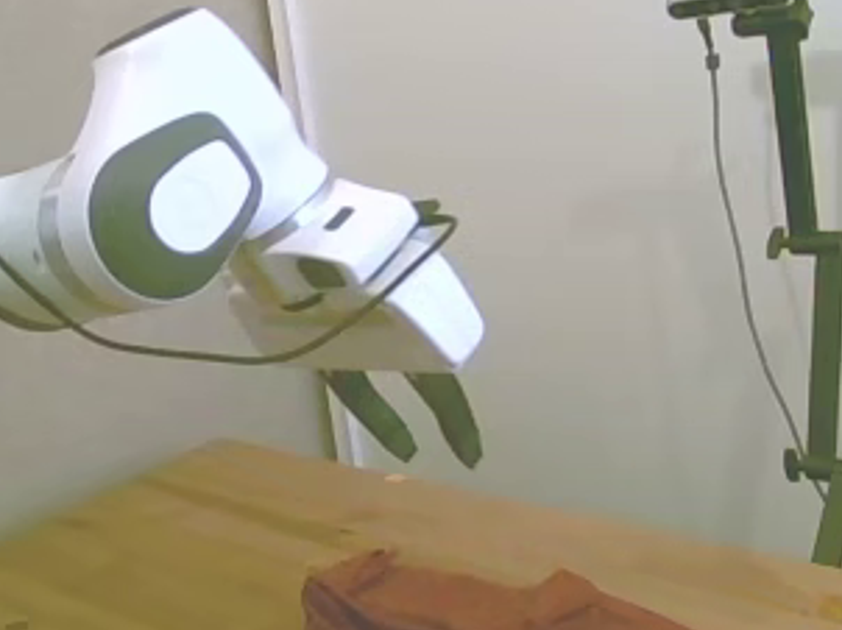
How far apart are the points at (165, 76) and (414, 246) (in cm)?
16.7
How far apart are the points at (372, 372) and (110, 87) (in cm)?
27.0
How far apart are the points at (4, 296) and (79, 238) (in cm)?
10.7
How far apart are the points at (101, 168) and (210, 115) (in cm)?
6.8
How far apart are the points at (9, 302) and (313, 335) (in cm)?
19.0
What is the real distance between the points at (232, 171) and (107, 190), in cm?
7.0
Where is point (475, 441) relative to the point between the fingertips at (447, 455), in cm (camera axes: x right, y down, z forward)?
1.6, -1.4, -3.5
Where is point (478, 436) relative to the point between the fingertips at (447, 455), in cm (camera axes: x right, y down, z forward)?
1.8, -1.7, -3.4
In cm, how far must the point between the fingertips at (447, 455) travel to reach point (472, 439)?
4.3
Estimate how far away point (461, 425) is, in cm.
71.8
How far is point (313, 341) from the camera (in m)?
0.731
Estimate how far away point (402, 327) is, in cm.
65.4
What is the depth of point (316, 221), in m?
0.646
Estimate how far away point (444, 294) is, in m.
0.636
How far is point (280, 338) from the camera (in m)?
0.757
